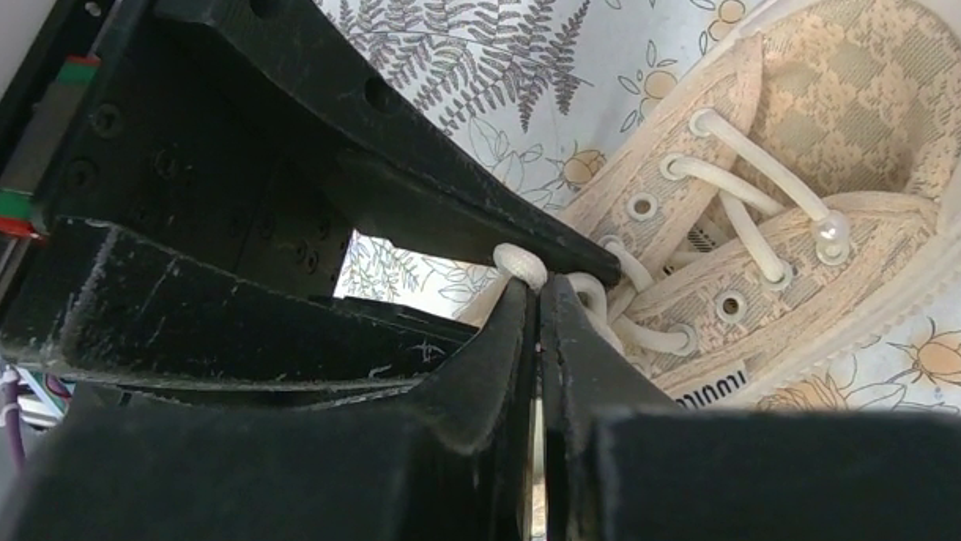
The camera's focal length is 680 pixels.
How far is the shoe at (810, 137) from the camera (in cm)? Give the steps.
Real span ≈ 9.3 cm
Endpoints: (719, 46), (952, 280)
Apparent span = √((952 − 719)² + (280 − 46)²) = 330 px
Depth = focal length × real span / apparent span = 680 × 9.3 / 330 = 19.2 cm
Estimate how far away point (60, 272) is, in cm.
9.5
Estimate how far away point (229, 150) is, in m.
0.14
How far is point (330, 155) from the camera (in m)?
0.14
